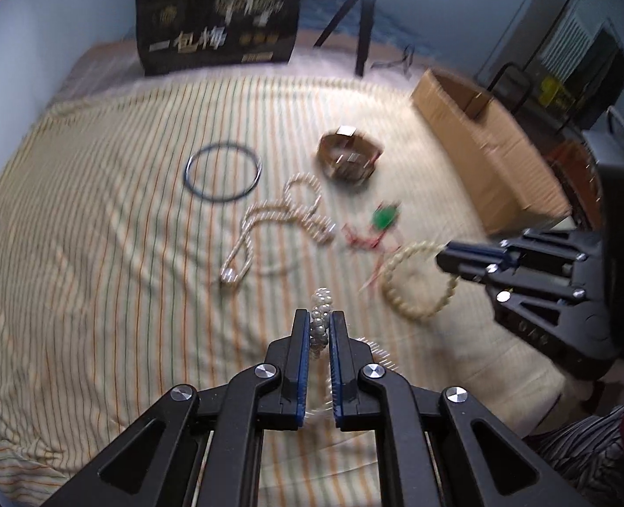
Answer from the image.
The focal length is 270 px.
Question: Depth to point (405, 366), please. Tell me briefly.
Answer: The distance from the camera to point (405, 366) is 0.183 m.

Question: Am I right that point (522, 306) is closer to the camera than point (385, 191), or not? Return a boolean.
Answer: True

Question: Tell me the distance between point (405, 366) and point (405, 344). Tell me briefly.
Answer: The Euclidean distance from point (405, 366) to point (405, 344) measures 0.018 m.

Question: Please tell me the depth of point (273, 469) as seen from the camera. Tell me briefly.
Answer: The camera is separated from point (273, 469) by 0.135 m.

